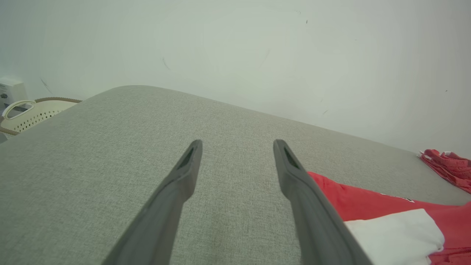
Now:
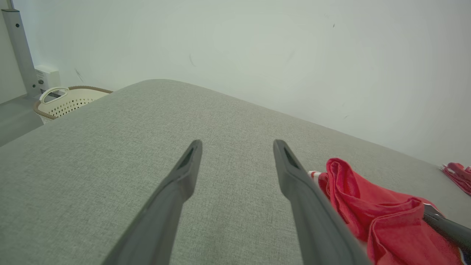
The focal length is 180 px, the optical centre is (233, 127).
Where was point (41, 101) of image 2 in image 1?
[4, 117]
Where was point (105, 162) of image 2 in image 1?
[61, 184]
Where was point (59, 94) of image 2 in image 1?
[25, 107]
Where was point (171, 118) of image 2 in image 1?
[139, 127]
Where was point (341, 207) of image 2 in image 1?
hidden
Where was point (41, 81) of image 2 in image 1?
[4, 95]
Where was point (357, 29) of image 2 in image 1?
[329, 25]
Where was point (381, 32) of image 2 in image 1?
[352, 26]
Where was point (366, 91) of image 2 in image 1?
[343, 85]
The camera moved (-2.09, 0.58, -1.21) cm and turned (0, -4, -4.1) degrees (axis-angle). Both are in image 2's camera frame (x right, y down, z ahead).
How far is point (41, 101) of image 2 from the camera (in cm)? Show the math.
Match in image 1: (4, 117)
Lens distortion: too large to triangulate
Depth ≈ 50.8 cm
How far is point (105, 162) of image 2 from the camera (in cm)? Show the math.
Match in image 1: (61, 184)
Lens distortion: too large to triangulate
Depth ≈ 20.0 cm
